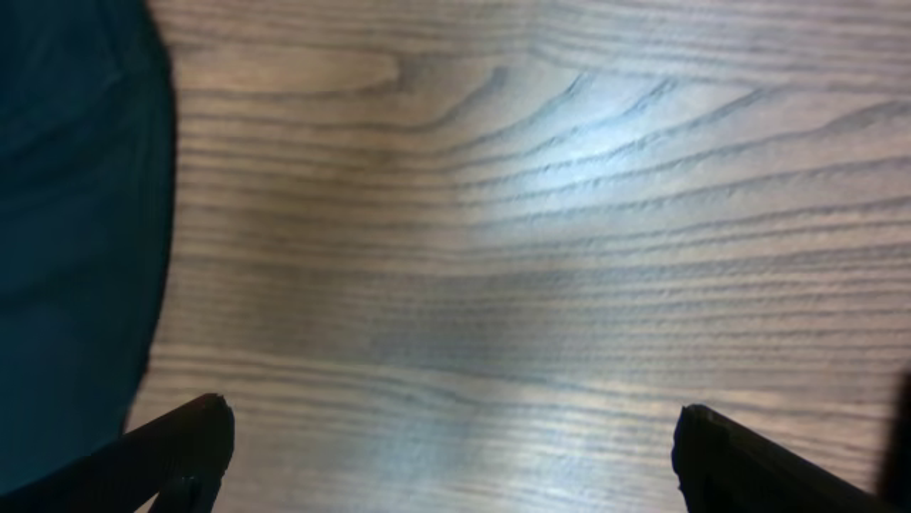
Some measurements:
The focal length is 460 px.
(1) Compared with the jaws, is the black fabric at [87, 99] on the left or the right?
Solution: left
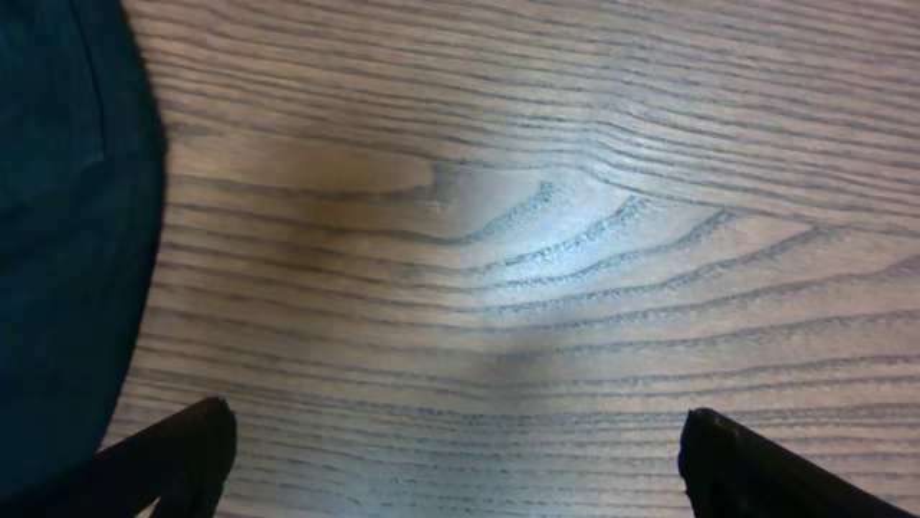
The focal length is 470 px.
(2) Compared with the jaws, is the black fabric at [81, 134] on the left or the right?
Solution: left
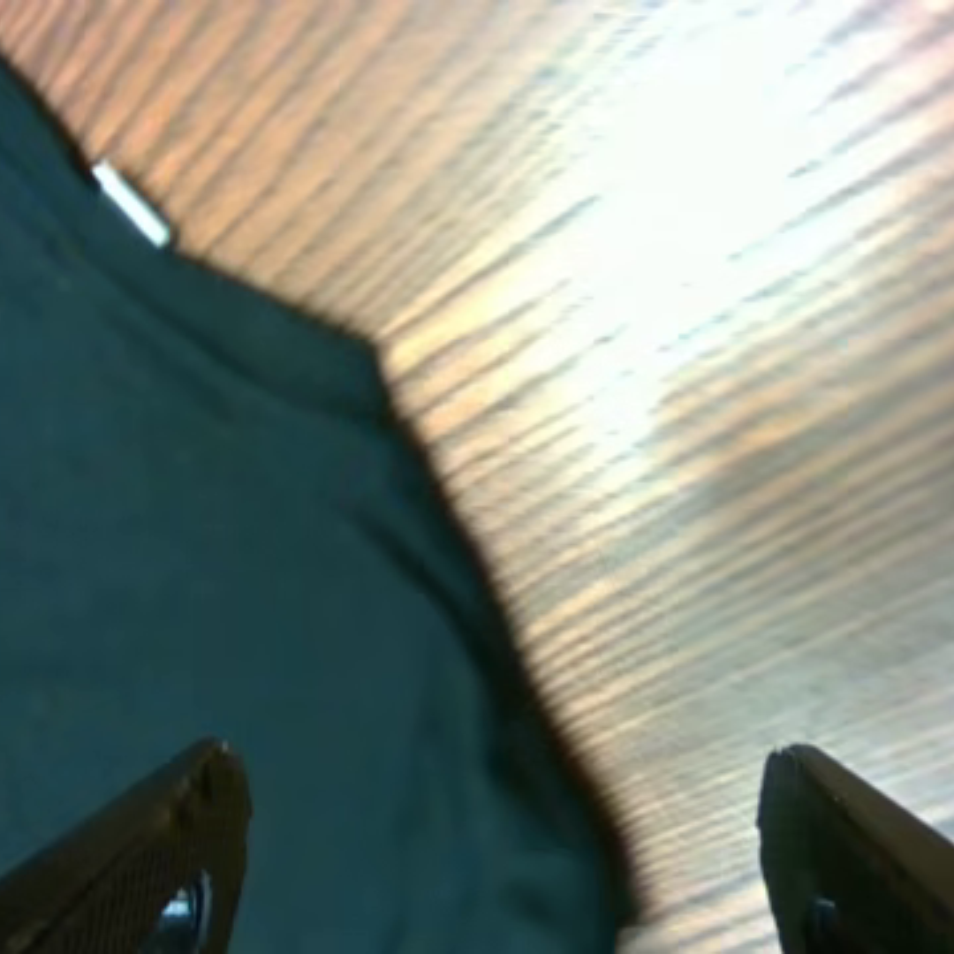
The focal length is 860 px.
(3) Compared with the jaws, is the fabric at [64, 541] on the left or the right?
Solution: left
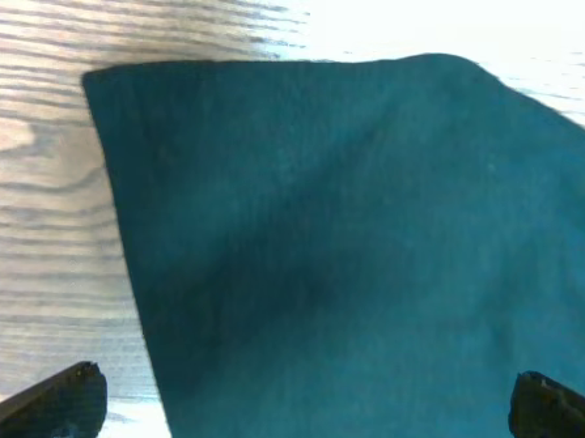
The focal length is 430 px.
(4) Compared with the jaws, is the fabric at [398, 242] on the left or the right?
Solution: right
